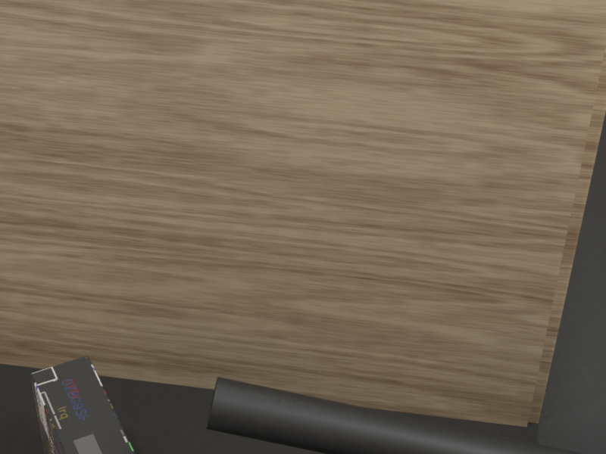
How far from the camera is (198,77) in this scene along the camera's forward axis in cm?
55.5

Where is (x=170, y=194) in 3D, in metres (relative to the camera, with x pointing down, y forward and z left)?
(-0.015, 0.601, 0.061)

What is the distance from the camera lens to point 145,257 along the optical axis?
2.067 ft

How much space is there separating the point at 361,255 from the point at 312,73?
0.103m

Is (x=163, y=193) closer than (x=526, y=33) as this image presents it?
No

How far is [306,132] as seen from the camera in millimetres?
566

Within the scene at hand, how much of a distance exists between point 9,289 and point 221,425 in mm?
185

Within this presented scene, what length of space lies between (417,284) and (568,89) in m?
0.130

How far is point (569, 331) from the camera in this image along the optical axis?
0.724 metres

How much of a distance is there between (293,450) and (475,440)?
15.0 centimetres

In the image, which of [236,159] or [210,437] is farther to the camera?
[210,437]

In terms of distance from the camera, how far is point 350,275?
0.619m

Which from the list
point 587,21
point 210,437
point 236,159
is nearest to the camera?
point 587,21

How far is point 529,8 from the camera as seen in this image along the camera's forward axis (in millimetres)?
510

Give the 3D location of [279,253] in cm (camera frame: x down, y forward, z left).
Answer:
(1.2, 61.6, 1.1)

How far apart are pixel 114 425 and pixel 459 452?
156mm

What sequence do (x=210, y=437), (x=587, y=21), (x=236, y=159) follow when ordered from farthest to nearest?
(x=210, y=437) > (x=236, y=159) > (x=587, y=21)

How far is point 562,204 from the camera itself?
22.54 inches

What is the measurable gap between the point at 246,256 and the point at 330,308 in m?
0.050

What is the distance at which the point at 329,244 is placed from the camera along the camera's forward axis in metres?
0.608

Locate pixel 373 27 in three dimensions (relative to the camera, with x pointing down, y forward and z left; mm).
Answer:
(-80, 526, -28)

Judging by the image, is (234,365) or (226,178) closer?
(226,178)

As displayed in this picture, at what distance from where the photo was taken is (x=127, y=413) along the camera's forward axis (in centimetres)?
67.4
